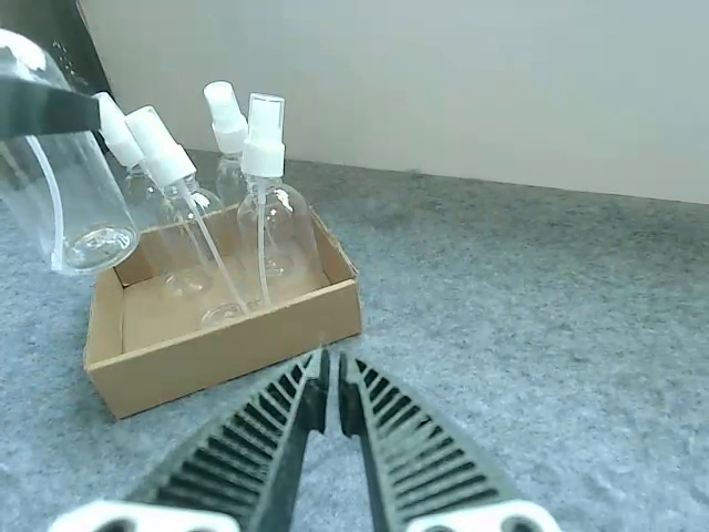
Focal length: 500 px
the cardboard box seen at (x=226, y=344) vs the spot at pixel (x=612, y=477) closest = the spot at pixel (x=612, y=477)
